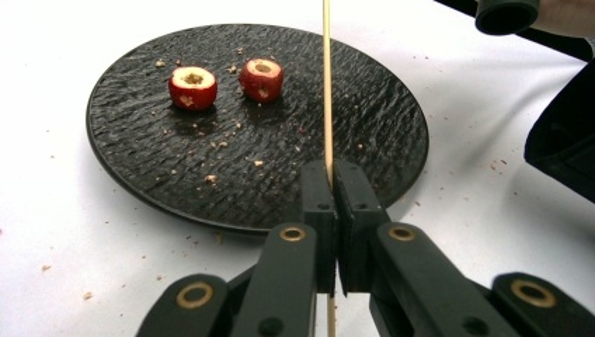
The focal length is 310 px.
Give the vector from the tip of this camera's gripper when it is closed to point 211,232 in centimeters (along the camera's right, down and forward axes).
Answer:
(-5.3, 2.4, 3.7)

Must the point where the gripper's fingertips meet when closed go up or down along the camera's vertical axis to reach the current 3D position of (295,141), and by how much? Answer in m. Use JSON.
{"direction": "up", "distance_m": 0.025}

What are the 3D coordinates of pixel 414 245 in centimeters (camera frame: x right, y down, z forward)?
(2.5, 1.6, 6.5)

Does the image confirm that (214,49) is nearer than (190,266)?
No

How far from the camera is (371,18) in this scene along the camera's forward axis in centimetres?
37.9

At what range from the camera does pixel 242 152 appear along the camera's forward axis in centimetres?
17.7

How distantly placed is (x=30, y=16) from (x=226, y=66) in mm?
193

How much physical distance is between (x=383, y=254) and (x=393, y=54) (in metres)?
0.30

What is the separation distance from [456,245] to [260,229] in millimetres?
110

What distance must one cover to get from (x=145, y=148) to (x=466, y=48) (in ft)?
1.19

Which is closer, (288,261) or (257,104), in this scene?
(288,261)

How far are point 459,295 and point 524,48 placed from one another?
448 mm

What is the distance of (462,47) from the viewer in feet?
1.17

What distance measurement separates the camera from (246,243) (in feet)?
0.49

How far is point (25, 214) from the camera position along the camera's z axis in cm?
14.4

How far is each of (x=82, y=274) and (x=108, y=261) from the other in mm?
11

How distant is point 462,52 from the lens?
0.34m

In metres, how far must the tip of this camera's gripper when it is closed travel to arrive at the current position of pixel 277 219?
0.03

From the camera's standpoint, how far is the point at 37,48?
0.24m

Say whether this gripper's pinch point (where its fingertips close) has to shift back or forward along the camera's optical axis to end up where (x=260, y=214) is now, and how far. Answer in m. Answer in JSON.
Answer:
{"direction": "forward", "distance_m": 0.025}

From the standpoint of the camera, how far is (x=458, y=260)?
0.16m

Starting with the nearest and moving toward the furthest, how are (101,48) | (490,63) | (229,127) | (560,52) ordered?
(229,127), (101,48), (490,63), (560,52)

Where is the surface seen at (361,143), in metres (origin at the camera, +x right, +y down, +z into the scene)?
(0.040, -0.016, 0.194)

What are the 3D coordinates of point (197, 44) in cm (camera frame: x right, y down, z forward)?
(-7.9, -9.8, 23.9)

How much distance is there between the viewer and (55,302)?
121 mm

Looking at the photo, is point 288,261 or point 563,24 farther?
point 563,24

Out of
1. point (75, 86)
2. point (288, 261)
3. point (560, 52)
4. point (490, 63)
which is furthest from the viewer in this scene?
point (560, 52)
